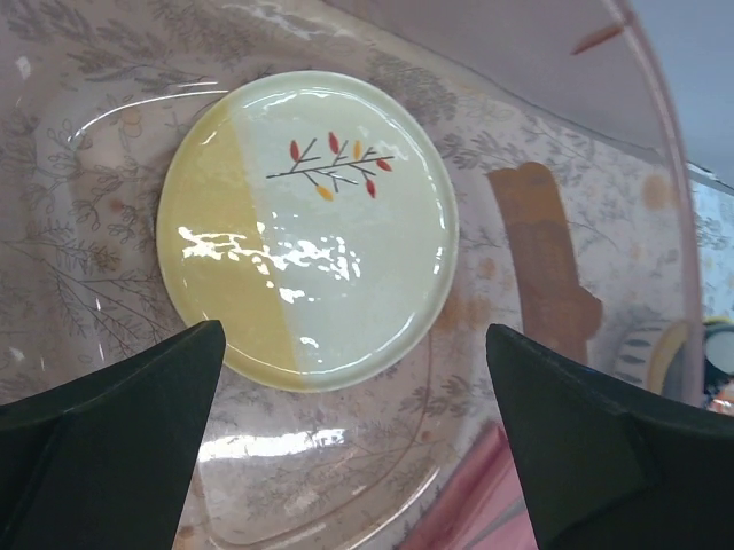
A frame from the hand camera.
<question>How much more distant from the viewpoint is the point at 609,203 than the point at 468,167? In inches, please.</question>
<answer>3.0 in</answer>
